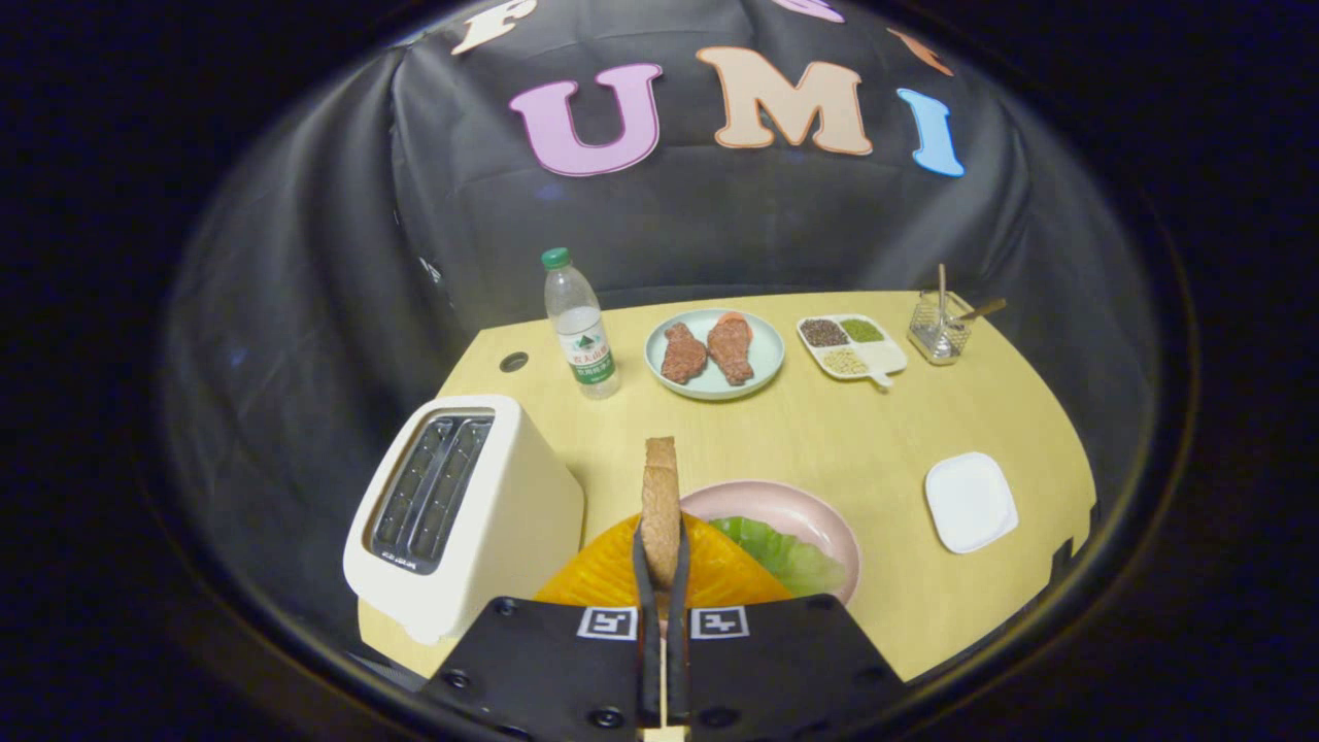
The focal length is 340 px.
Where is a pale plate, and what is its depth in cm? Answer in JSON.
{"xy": [707, 384], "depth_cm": 47.5}
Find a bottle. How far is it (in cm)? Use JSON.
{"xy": [570, 297], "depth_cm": 37.4}
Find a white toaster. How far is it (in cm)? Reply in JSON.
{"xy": [465, 534], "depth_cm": 15.7}
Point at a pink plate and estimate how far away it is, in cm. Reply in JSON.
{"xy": [771, 503], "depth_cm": 31.4}
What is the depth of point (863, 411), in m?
0.40
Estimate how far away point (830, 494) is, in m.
0.32
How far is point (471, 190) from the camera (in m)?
0.54
